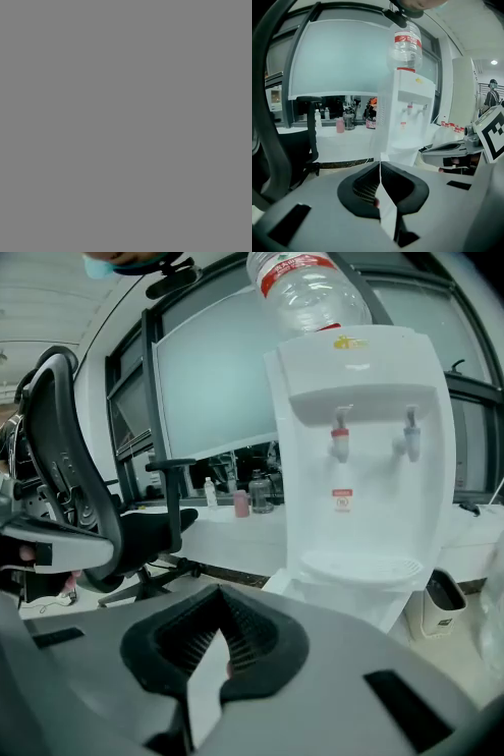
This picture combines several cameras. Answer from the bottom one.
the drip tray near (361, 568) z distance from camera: 23.5 centimetres
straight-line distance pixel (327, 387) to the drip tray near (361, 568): 28.8 centimetres
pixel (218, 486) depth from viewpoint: 125.6 centimetres
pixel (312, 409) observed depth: 21.9 centimetres
